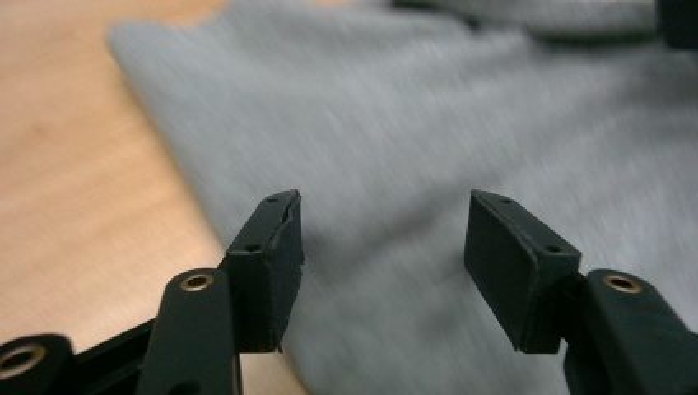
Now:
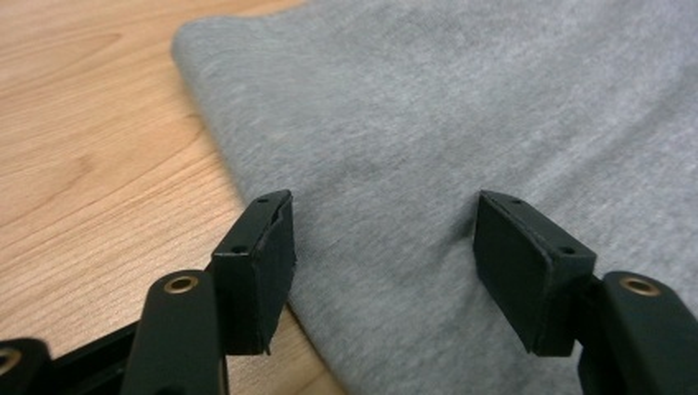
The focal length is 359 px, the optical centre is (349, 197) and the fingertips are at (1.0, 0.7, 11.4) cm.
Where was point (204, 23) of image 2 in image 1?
[132, 30]
